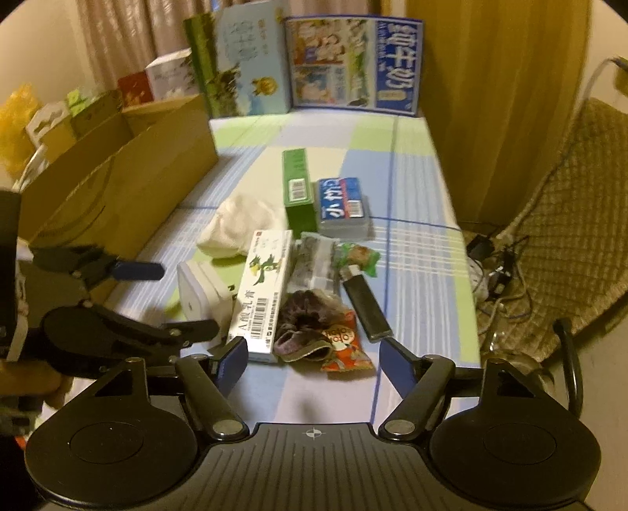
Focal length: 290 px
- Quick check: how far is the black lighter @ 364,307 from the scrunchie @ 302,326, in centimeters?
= 6.4
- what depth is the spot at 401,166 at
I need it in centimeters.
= 42.3
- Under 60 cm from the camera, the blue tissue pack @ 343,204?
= yes
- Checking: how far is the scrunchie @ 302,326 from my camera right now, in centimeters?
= 23.3
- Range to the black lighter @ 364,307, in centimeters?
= 26.3
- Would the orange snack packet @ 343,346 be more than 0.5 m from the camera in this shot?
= no
